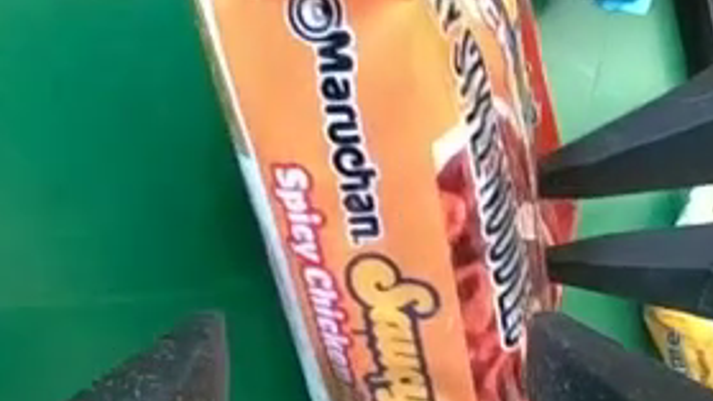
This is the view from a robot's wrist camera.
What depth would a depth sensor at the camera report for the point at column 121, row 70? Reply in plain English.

The distance from the camera to the point at column 121, row 70 is 0.14 m.

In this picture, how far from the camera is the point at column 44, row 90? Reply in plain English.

The distance between the lens and the point at column 44, row 90 is 0.12 m.

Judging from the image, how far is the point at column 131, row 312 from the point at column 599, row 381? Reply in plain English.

In the real scene, the point at column 131, row 312 and the point at column 599, row 381 are separated by 0.08 m, point to point.

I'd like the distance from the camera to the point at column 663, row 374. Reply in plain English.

The point at column 663, row 374 lies at roughly 0.09 m from the camera.

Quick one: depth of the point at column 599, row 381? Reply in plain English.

The point at column 599, row 381 has a depth from the camera of 0.09 m.

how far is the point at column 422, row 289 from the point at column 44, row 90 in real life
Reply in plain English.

Measured in 3D, the distance from the point at column 44, row 90 to the point at column 422, row 289 is 0.06 m.

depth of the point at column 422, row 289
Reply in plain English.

The point at column 422, row 289 appears at a camera distance of 0.12 m.

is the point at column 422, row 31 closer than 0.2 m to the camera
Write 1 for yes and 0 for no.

1

